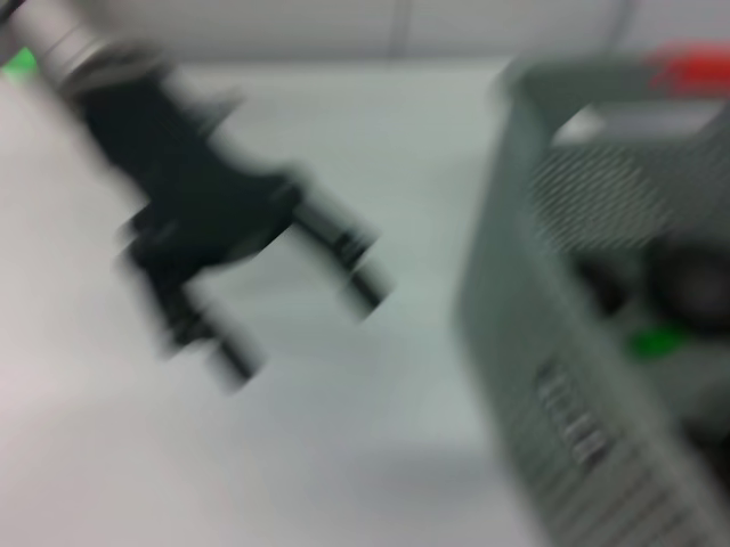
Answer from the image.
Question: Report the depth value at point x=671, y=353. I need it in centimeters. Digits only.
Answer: 49.5

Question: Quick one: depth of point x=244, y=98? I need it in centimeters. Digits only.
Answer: 61.7

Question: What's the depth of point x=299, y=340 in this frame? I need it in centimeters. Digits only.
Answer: 45.9

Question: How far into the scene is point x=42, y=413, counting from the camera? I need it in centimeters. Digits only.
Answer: 40.4

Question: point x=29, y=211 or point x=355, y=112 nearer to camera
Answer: point x=29, y=211

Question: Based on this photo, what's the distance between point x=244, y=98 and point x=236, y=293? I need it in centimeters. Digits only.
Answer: 22.0

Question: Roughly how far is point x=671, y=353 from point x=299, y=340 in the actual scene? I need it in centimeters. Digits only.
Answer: 26.3

